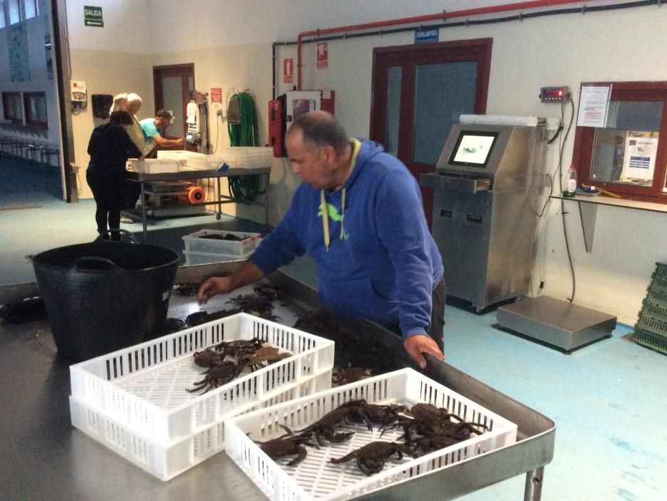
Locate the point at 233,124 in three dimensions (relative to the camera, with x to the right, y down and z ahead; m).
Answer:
(-1.32, -1.65, 7.66)

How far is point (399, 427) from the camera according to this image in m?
1.30

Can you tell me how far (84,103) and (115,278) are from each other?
8130 millimetres

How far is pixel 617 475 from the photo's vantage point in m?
2.47

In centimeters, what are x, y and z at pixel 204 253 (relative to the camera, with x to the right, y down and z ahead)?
(-104, 2, 466)

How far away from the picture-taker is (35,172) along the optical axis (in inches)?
471

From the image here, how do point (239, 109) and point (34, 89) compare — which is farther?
point (34, 89)

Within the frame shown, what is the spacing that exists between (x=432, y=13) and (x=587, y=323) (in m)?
2.93

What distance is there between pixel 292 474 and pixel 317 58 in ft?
19.4

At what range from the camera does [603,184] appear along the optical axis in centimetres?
428

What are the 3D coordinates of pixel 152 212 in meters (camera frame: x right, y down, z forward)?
(-2.37, -0.50, 7.64)

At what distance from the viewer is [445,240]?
4.72 meters

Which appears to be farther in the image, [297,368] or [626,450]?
[626,450]

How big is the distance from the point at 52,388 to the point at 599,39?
4.09m

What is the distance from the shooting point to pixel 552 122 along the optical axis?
14.5 ft

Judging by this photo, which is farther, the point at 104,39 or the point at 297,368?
the point at 104,39

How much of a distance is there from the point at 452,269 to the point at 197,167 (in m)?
3.35

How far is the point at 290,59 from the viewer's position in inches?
268

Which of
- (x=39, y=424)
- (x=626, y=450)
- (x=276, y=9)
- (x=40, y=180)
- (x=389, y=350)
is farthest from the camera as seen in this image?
(x=40, y=180)

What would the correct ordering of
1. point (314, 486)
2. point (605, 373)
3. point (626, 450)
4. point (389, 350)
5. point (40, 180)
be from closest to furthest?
1. point (314, 486)
2. point (389, 350)
3. point (626, 450)
4. point (605, 373)
5. point (40, 180)

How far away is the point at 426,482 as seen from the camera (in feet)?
3.47

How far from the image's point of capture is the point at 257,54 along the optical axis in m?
7.30

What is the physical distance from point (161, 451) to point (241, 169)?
589 centimetres
